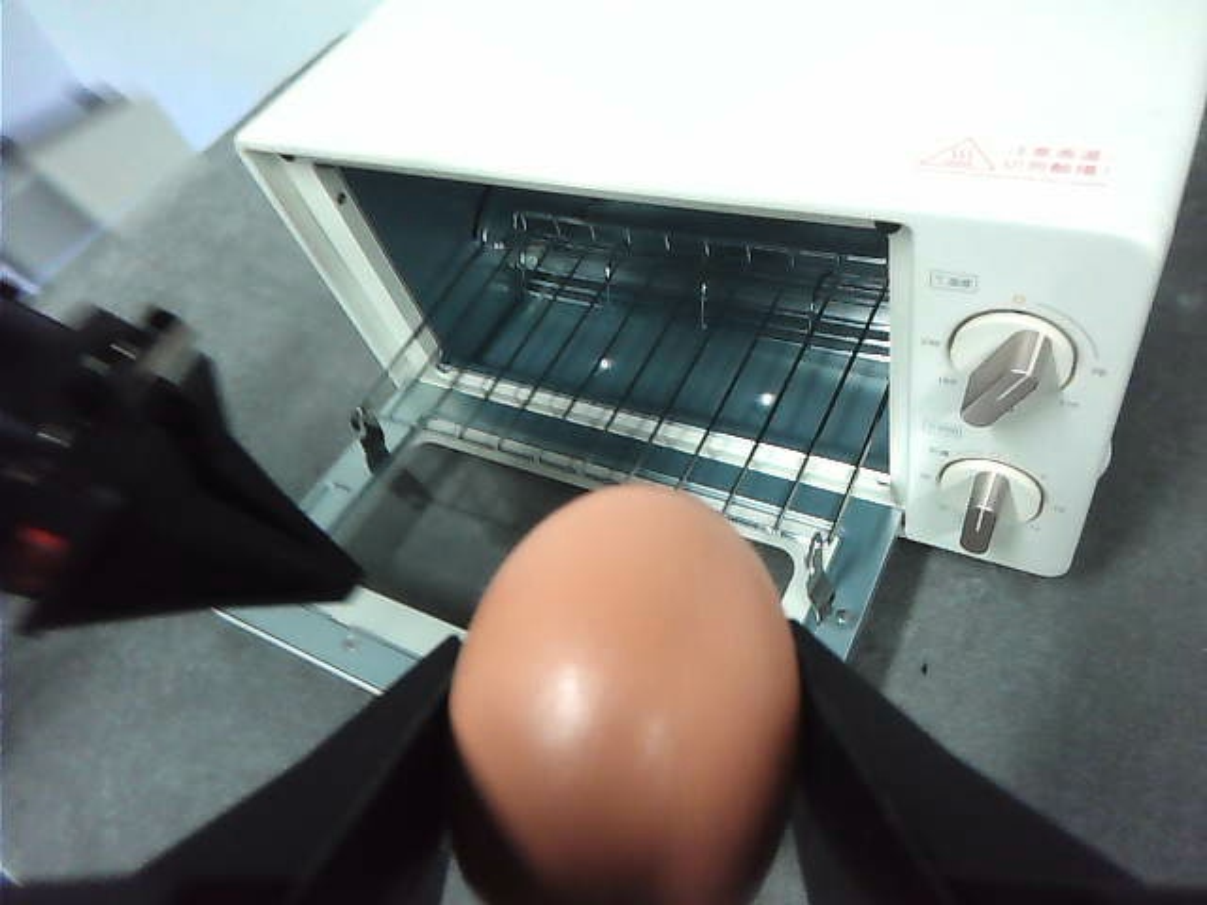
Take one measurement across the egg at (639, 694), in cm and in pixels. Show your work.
Actual size: about 3.9 cm
Opposite edges: (451, 694), (798, 694)
Apparent size = 798 - 451 = 347 px
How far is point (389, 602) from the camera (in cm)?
43.5
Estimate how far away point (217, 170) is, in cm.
81.6
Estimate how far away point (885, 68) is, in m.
0.286
